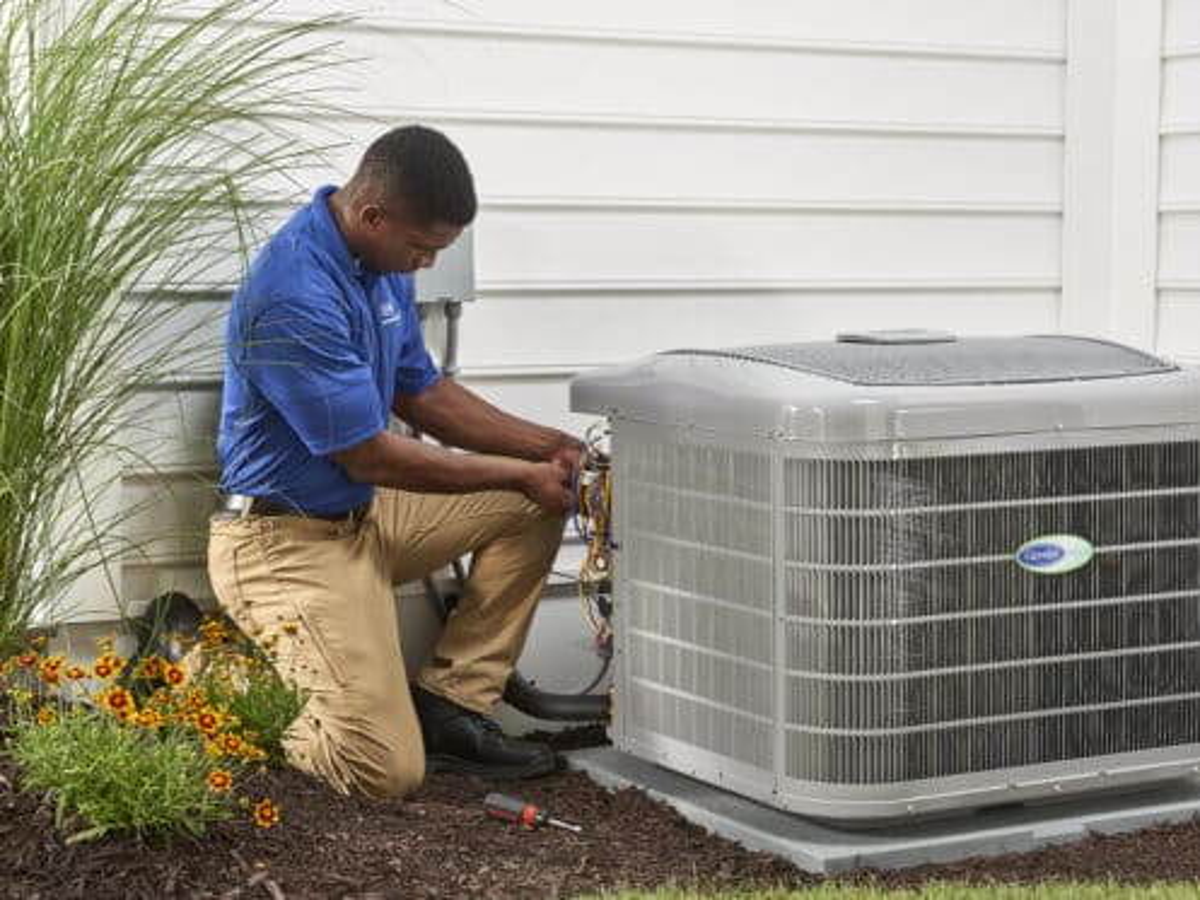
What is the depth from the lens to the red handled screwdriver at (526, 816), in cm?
412.1
